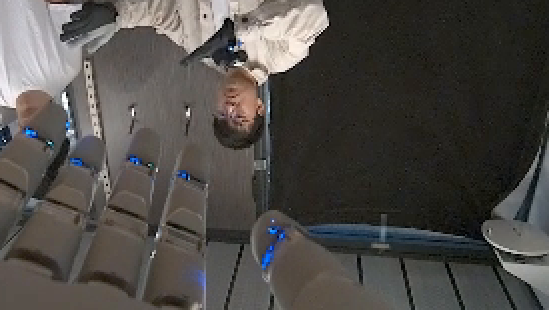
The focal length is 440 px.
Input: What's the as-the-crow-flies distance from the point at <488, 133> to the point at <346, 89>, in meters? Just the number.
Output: 0.57
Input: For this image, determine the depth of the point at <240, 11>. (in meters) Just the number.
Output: 1.51
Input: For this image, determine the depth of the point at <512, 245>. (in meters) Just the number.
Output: 1.80
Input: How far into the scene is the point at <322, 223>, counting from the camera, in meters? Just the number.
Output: 2.15
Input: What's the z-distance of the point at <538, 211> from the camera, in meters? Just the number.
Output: 1.98
